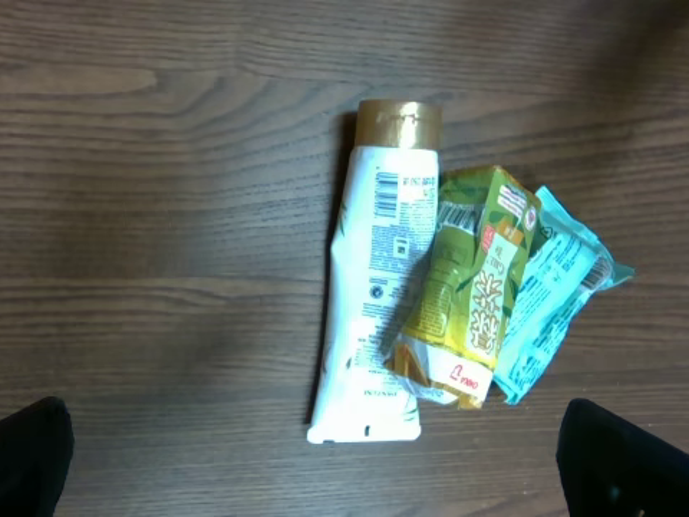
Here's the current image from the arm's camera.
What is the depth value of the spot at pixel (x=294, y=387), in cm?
Roughly 29.8 cm from the viewpoint.

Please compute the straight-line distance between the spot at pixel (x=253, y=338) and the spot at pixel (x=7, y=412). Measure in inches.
Close to 5.9 in.

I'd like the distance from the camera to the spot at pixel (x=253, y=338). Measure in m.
Roughly 0.289 m from the viewpoint.

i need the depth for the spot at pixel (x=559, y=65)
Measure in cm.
32.4 cm from the camera.

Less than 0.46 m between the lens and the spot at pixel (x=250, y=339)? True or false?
True.

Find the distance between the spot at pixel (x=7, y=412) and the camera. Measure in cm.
I'd estimate 25.8 cm.

